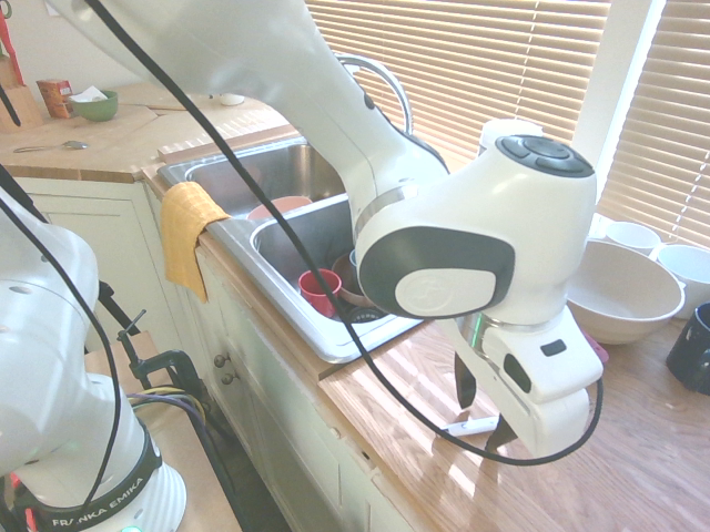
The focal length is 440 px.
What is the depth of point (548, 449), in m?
0.356
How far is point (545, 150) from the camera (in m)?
0.293
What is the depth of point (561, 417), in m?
0.344
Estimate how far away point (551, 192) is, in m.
0.280
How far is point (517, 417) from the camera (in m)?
0.391
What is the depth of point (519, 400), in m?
0.384
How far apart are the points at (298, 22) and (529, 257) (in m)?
0.213
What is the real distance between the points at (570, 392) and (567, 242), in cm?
12.0
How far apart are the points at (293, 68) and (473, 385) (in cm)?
39.4
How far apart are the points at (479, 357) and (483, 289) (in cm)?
15.1
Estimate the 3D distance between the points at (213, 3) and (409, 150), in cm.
21.0
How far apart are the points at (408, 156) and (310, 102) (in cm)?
9.3
